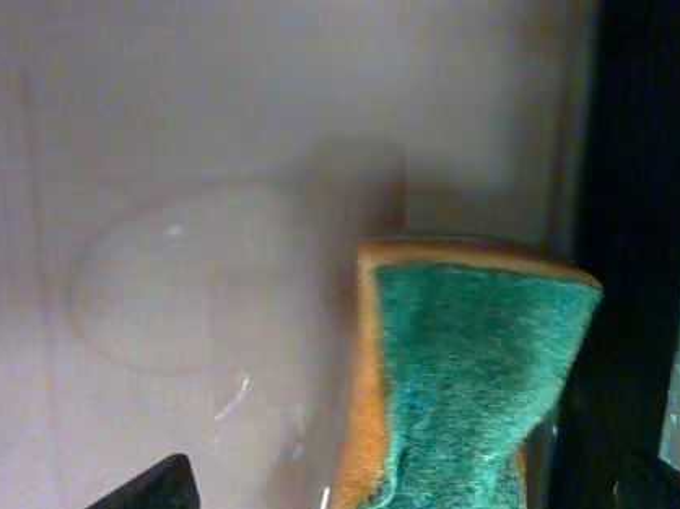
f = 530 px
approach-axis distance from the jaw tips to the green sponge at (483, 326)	2.6 cm
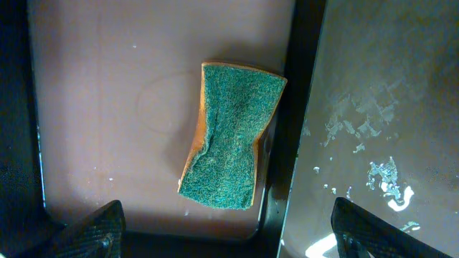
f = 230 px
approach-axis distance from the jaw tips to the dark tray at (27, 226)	4.9 cm
